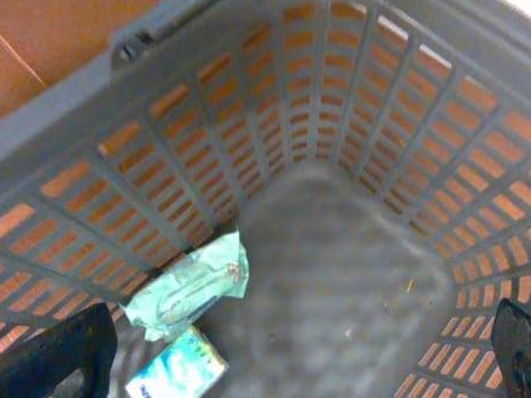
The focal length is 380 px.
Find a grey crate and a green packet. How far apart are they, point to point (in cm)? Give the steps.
Grey crate: pixel (382, 77), depth ≈ 28.9 cm
Green packet: pixel (208, 276), depth ≈ 34.8 cm
Gap in the image plane ≈ 22.2 cm
Depth gap = 34.8 − 28.9 = 5.9 cm
Total distance = √(gap in the image plane² + depth gap²) = √(22.2² + 5.9²) = 23.0 cm
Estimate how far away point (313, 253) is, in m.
0.405
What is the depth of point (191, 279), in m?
0.345
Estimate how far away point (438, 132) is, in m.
0.286
